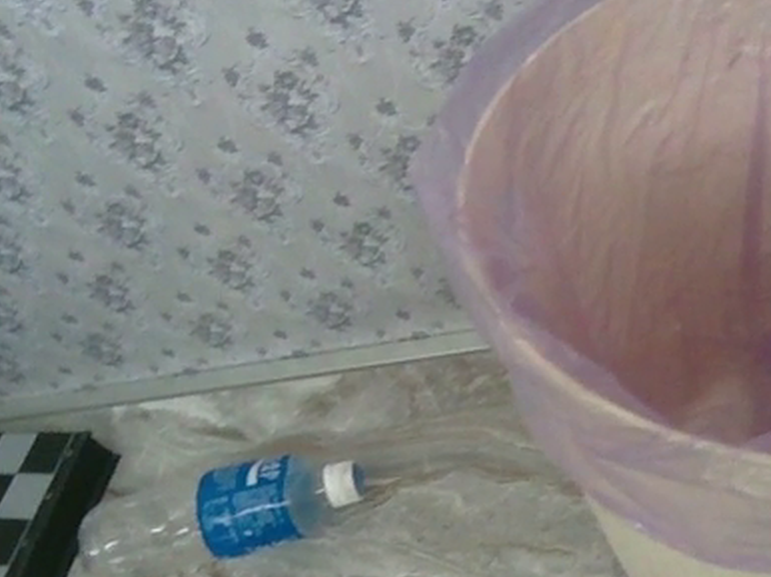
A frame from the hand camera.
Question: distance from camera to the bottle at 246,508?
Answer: Looks like 54 cm.

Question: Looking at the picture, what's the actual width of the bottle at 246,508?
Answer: Just about 6 cm.

